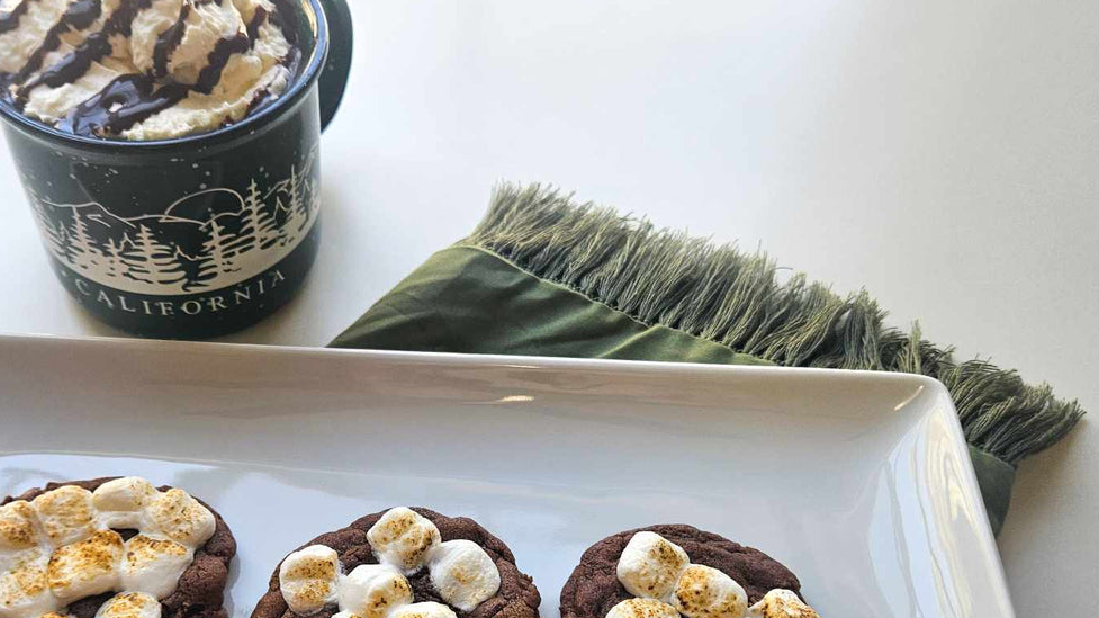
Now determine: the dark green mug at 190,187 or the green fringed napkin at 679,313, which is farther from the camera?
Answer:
green fringed napkin
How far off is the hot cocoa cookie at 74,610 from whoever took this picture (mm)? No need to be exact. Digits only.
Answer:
349
